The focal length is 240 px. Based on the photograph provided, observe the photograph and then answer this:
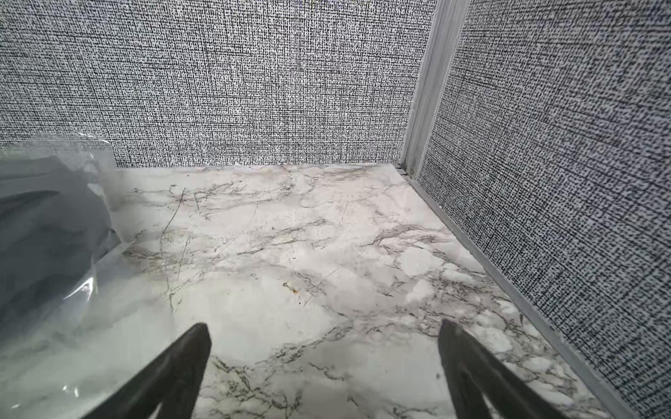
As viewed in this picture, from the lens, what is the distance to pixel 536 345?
0.226 meters

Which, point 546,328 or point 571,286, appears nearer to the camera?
point 546,328

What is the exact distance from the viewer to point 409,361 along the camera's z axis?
205 millimetres

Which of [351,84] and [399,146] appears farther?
[399,146]

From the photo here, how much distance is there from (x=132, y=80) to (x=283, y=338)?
421mm

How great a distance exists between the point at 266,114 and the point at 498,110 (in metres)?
0.358

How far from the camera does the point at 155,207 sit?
33.2 cm

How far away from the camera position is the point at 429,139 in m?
0.470

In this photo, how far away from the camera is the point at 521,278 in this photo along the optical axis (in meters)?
0.334

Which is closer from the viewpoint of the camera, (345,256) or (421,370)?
(421,370)

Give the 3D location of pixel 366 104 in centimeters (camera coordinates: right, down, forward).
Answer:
(5.4, -17.4, 41.9)

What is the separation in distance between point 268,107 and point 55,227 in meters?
0.298

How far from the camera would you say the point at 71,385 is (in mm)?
166

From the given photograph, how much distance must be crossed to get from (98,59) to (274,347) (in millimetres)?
456

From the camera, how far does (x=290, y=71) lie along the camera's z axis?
0.376 m

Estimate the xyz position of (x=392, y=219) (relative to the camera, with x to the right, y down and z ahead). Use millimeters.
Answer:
(84, 13, 360)

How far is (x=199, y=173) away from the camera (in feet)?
1.377
